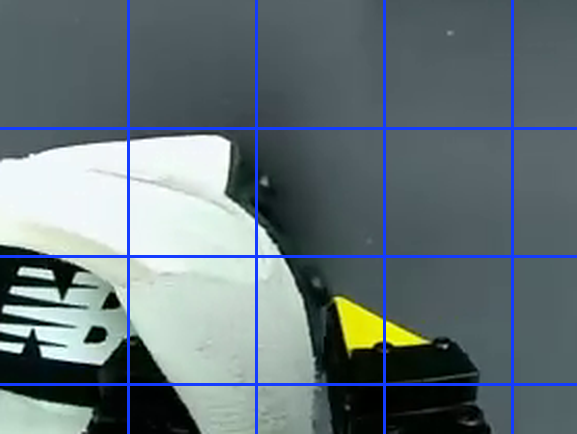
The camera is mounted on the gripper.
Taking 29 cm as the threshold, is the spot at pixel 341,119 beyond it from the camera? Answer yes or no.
No
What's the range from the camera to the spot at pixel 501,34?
It's roughly 15.9 cm from the lens.
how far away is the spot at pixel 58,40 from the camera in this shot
The depth is 13.9 cm.
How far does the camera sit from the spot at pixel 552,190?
Looks like 17.8 cm.
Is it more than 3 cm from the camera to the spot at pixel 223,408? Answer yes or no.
Yes
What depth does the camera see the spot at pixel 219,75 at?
15.0 cm, roughly.
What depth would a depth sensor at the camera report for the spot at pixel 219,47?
Maybe 14.7 cm.
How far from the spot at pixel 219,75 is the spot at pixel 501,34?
~11.9 cm
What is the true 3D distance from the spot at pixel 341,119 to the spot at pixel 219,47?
Just about 5.2 cm.
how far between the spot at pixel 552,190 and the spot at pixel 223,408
Looks like 17.8 cm.
